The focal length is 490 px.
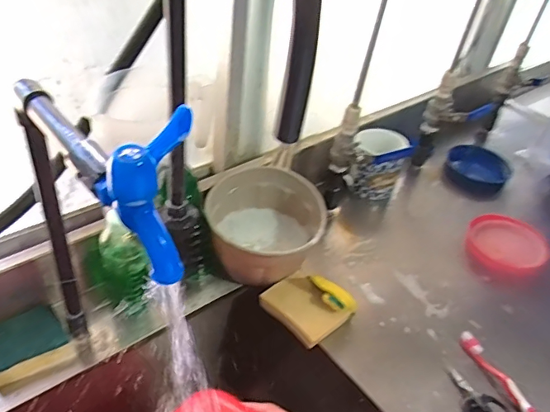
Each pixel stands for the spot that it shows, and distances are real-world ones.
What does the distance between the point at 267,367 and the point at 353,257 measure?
31.1 centimetres

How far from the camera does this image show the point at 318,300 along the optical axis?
26.99 inches

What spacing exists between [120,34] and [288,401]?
2.378 feet

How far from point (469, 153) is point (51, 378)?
0.88 meters

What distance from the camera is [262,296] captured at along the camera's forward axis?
69.4 centimetres

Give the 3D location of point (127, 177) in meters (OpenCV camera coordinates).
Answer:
(-0.087, -0.016, 0.282)

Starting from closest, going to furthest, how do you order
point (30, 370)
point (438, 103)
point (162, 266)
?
point (162, 266) → point (30, 370) → point (438, 103)

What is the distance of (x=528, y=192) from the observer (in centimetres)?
102.6

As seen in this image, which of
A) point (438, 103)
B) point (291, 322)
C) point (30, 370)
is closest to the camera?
point (30, 370)

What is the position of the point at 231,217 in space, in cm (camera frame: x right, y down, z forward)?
(-7.0, 1.9, 77.3)

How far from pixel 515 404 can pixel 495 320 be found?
146 mm

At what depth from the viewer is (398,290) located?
0.76 metres

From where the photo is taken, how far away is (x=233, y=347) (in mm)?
968

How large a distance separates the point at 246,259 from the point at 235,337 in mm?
347

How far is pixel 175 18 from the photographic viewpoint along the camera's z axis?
17.78 inches

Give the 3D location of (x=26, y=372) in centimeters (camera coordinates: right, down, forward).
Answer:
(-30.7, 20.7, 57.6)

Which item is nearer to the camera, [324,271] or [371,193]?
[324,271]

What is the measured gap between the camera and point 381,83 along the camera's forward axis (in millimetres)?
1930

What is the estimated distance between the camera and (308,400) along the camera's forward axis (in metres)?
0.95

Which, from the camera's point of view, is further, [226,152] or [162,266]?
[226,152]

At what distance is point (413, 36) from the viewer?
1767 mm

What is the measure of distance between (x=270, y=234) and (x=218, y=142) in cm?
19.6
